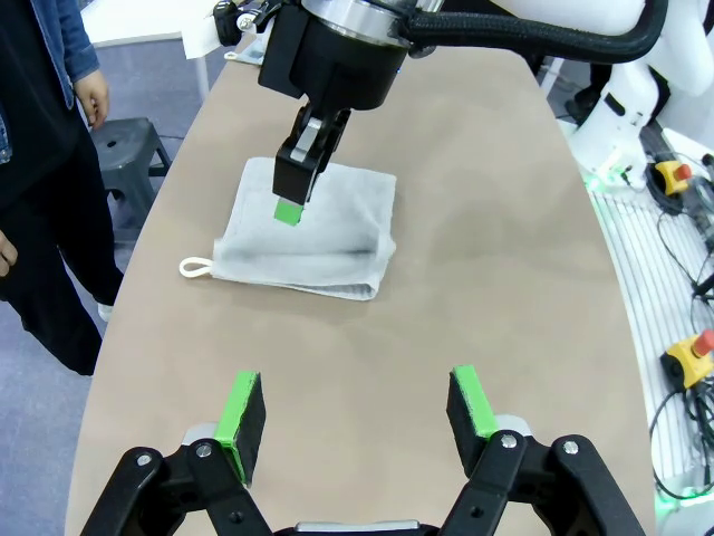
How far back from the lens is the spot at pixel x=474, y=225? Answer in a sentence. I'd estimate 0.478 metres.
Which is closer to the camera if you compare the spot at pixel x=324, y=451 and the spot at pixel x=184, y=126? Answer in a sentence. The spot at pixel x=324, y=451 is closer to the camera.
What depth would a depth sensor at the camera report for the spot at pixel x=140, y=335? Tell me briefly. Looks like 0.360 metres.
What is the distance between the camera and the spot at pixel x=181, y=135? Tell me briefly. 1.784 metres from the camera.
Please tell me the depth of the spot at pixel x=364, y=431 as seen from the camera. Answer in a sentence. That's 0.338 metres.
